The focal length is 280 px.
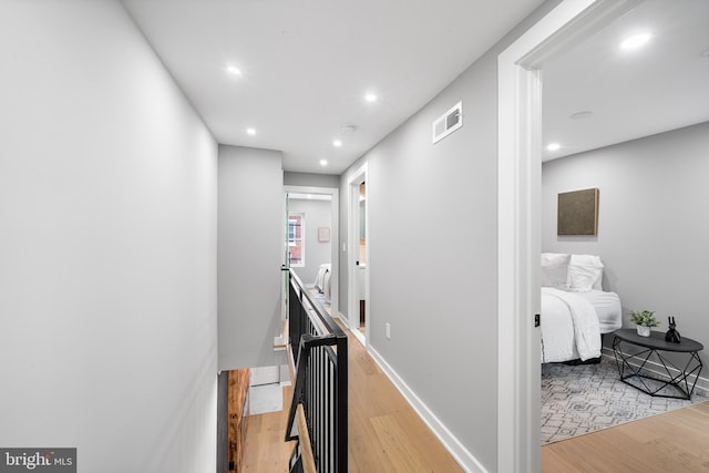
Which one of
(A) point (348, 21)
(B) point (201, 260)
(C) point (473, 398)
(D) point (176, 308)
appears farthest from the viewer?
(B) point (201, 260)

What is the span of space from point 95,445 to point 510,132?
2.29m

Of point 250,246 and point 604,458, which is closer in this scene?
point 604,458

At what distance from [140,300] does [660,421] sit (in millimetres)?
3822

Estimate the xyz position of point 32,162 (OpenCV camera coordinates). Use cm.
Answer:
(-97, -22, 84)

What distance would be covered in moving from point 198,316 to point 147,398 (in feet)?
3.71

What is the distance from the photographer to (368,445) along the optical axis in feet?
6.35

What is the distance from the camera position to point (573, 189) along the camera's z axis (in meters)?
3.99

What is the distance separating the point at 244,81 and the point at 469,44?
1503 mm

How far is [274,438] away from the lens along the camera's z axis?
3.70 meters

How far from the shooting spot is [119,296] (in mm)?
1283

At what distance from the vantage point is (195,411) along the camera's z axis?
2404 millimetres

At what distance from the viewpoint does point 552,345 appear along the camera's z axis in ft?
8.80

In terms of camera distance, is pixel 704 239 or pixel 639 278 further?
pixel 639 278

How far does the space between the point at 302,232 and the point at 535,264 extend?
24.5ft

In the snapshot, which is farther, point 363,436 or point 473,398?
point 363,436

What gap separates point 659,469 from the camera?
1736 mm

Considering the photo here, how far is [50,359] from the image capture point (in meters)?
0.90

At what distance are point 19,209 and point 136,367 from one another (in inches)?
38.4

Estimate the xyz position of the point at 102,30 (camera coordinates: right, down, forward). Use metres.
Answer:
(-1.05, -0.86, 1.16)

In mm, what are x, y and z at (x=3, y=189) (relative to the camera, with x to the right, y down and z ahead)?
(-949, -126, 750)

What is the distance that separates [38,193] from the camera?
0.86m

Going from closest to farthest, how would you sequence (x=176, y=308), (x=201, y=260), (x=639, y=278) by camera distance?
(x=176, y=308) → (x=201, y=260) → (x=639, y=278)
